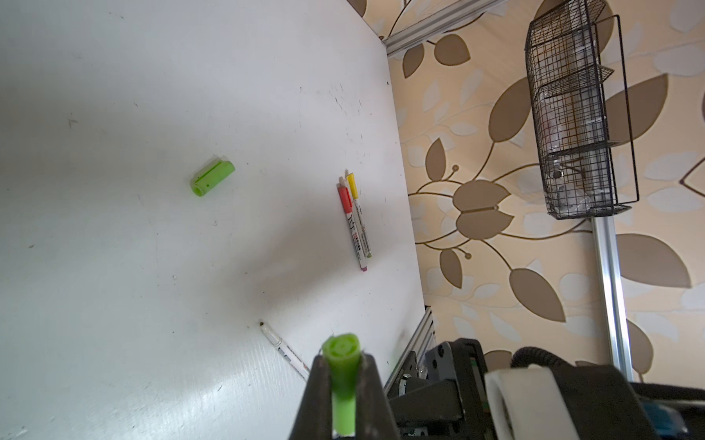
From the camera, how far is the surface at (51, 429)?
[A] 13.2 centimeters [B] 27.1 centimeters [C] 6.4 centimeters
[A] 13.2 centimeters
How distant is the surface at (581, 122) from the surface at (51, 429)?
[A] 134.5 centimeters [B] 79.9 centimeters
[B] 79.9 centimeters
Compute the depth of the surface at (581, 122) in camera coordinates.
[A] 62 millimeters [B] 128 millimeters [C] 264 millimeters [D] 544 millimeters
[D] 544 millimeters
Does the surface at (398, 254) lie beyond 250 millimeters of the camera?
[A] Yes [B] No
[A] Yes
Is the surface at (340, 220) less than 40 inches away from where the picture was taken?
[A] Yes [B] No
[A] Yes
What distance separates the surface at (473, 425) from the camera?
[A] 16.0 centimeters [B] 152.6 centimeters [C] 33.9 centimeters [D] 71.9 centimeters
[A] 16.0 centimeters
